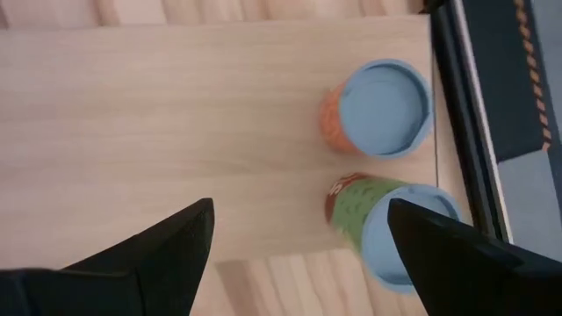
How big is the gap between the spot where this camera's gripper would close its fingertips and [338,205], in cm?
11.8

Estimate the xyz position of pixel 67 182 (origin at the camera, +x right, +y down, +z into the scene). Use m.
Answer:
(-0.175, 0.019, 0.231)

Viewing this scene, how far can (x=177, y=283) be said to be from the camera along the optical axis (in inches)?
2.97

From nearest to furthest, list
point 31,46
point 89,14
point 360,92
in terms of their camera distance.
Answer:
point 360,92 → point 31,46 → point 89,14

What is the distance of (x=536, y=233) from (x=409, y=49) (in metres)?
0.239

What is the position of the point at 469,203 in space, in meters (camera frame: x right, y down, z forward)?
(0.206, 0.048, 0.304)

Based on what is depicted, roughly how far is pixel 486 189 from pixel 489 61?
0.129 meters

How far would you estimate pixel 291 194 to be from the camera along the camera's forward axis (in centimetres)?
25.1

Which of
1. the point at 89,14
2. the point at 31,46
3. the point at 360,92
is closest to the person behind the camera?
the point at 360,92

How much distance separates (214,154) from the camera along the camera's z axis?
0.243 m

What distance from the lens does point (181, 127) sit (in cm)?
23.9

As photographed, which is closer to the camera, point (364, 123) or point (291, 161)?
point (364, 123)

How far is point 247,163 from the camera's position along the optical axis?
9.68 inches

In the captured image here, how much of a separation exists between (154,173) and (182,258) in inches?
7.06

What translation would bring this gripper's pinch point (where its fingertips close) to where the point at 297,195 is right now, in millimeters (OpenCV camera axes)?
(5, 14, 142)

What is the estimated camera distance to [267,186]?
0.249 meters

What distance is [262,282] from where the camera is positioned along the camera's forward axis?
295 millimetres

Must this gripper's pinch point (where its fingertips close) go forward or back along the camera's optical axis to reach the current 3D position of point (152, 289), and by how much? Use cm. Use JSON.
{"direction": "back", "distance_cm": 4.6}

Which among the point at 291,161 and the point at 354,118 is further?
the point at 291,161

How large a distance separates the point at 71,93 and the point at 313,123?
0.202 m

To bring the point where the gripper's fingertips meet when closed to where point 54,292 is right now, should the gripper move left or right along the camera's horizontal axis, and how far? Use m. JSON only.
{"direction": "left", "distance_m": 0.042}

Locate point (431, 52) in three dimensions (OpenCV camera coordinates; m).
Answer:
(0.151, -0.106, 0.279)

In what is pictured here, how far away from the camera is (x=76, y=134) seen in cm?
23.1

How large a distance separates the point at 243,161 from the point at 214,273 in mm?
128

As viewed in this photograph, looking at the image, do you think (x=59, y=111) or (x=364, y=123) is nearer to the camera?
(x=364, y=123)

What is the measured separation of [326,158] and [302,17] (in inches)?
5.80

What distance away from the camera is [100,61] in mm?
230
